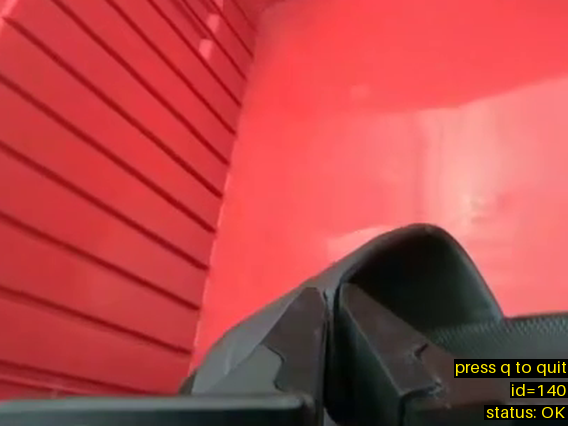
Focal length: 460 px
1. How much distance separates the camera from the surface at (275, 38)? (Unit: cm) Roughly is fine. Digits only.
46
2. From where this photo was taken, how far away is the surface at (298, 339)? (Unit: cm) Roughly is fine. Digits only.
7
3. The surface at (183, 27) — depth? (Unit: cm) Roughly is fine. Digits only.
38
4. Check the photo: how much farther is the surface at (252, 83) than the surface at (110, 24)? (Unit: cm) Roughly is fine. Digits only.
13
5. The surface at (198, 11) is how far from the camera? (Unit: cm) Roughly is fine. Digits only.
40
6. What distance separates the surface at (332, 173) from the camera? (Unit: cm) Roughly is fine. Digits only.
35
